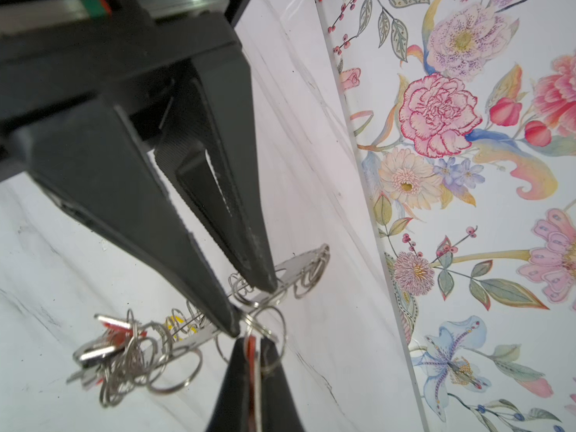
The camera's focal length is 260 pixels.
4 centimeters: is the red-tagged key at pixel [251, 355] farther than that from the camera? Return a boolean. True
Give me the depth of the spot at pixel [556, 112]. Give it in centimeters. 43.4 centimeters.
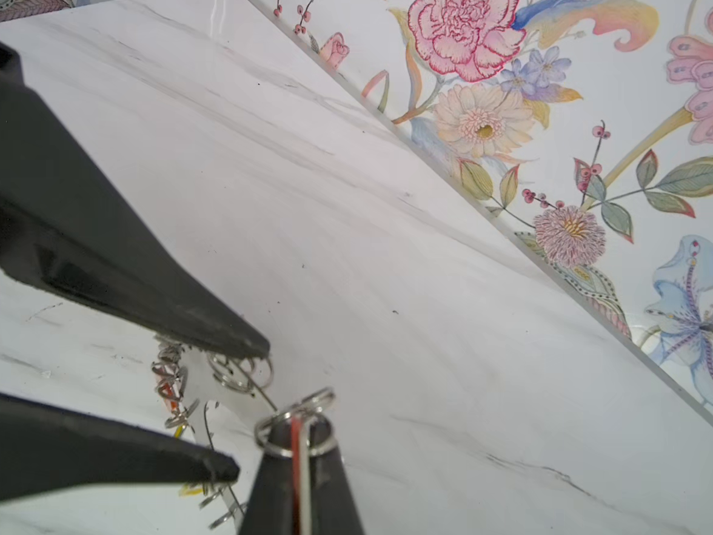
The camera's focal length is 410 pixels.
4.5 centimeters: is the red key at pixel [295, 466] farther than that from the camera? Return a boolean. True
Give me the depth of the spot at pixel [666, 333]. Give it in centimeters. 63.5 centimeters.
